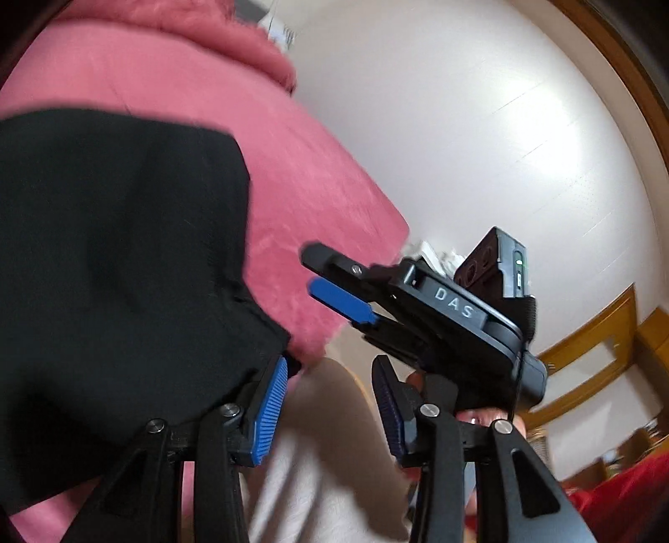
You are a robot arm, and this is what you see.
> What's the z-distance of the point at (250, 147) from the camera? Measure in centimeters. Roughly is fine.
47 cm
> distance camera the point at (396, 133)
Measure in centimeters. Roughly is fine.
173 cm
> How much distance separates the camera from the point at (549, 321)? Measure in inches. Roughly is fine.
68 in
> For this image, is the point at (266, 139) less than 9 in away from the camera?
no
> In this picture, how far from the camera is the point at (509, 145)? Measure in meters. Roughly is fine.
1.38 m
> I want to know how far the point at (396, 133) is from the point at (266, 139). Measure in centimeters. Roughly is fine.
161 cm
